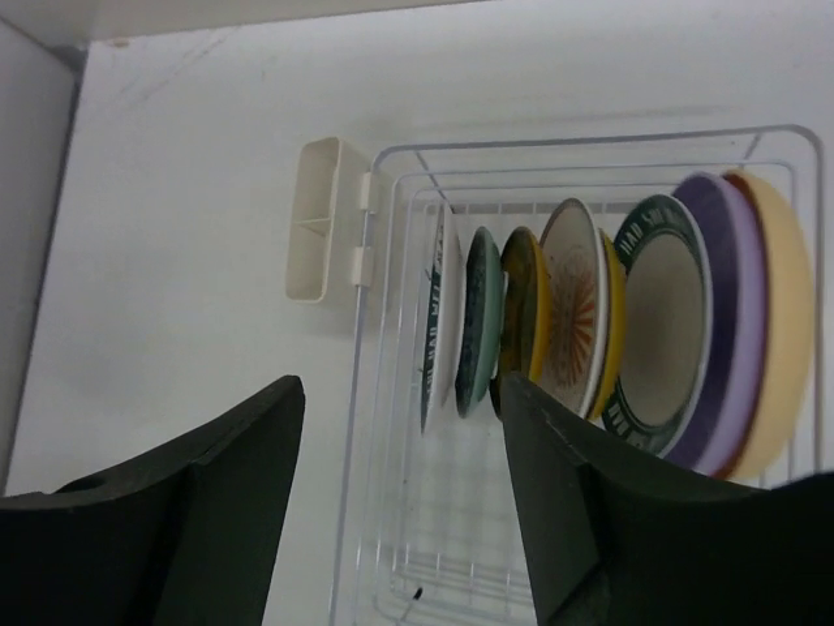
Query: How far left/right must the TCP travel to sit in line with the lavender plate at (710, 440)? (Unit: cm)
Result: Right: 15.6 cm.
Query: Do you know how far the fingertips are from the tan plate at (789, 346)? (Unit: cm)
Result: 19.7 cm.
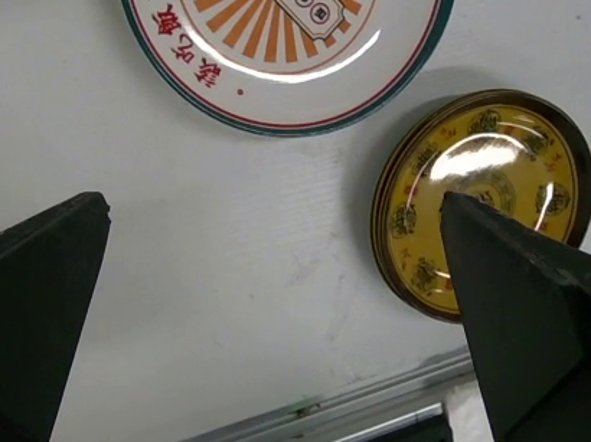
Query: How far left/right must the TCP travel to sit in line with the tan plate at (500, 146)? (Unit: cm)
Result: Right: 13.6 cm.
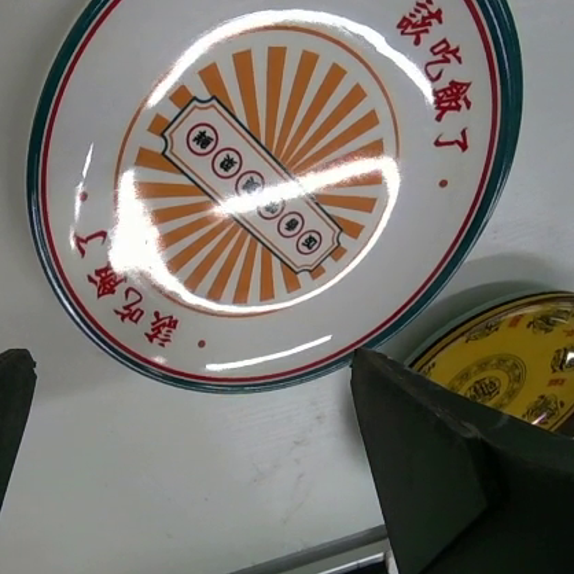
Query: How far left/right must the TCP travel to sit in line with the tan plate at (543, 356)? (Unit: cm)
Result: Right: 19.2 cm.
